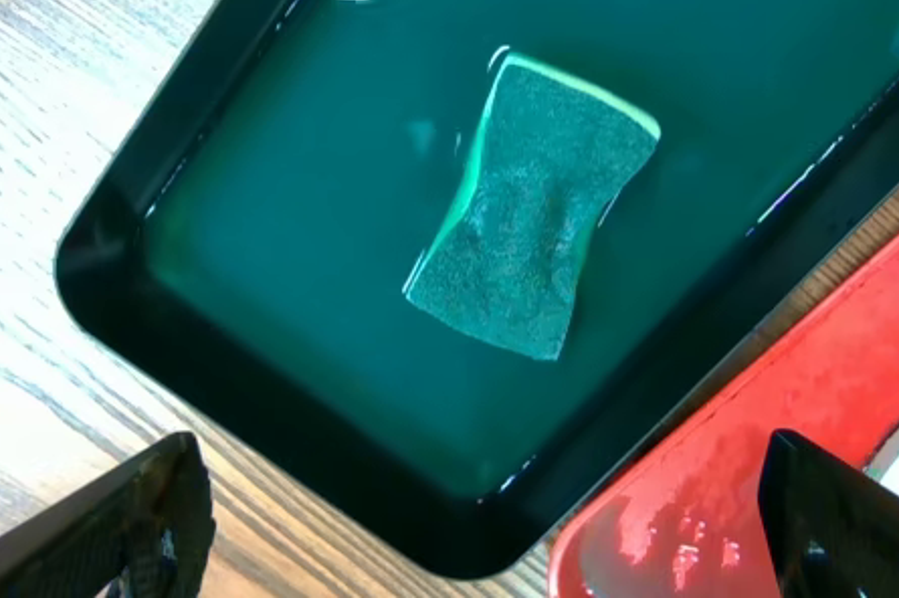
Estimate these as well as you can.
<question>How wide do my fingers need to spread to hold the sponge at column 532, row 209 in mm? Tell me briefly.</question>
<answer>47 mm</answer>
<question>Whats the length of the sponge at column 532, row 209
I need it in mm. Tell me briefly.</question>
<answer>94 mm or so.</answer>
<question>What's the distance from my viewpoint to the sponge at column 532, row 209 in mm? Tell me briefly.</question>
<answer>Looks like 212 mm.</answer>
